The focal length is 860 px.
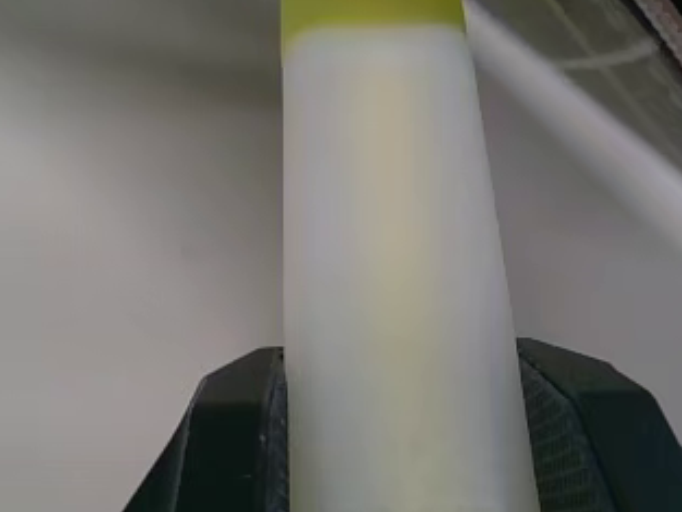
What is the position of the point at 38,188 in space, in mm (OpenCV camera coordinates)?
(-54, -12, 153)

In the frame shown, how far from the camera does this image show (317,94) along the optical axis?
0.103 meters

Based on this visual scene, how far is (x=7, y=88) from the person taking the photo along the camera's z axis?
15.9 centimetres

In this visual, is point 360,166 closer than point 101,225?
Yes

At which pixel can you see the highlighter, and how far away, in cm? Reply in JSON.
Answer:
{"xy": [399, 273], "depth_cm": 9.1}

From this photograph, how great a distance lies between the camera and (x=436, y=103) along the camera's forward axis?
102mm

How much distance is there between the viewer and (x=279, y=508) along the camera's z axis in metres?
0.069

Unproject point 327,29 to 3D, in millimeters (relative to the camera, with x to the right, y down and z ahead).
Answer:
(-2, -27, 107)

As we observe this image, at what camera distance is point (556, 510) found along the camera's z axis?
74 millimetres

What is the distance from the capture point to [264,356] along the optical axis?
8.6 cm

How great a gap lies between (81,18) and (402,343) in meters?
0.119

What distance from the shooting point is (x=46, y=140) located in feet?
0.520

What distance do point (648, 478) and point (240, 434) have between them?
3.2 cm

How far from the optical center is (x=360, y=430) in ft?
0.268

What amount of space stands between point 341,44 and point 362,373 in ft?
0.140

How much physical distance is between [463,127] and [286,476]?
0.046 metres

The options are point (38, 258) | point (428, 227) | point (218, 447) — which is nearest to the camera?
point (218, 447)

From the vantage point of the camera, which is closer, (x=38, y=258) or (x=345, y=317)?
(x=345, y=317)
